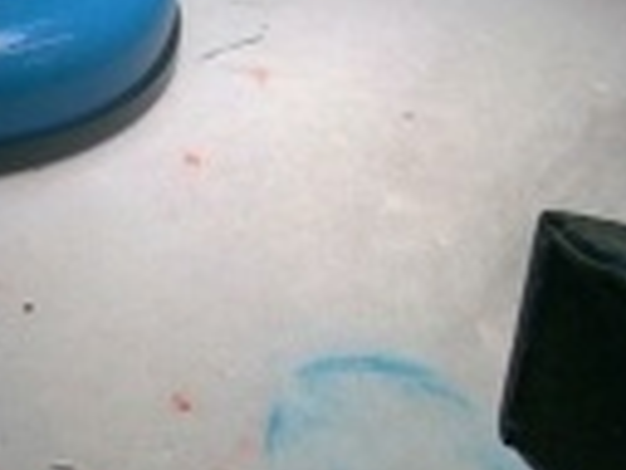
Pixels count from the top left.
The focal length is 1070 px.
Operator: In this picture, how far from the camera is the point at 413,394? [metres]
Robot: I'd estimate 0.192 m.
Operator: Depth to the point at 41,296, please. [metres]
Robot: Close to 0.186 m.
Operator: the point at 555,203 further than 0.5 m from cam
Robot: nope
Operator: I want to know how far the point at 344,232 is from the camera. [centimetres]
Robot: Looks like 22.4 cm.
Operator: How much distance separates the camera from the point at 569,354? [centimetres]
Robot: Roughly 9.9 cm.
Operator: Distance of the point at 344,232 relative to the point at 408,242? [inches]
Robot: Around 0.5 in, point to point.
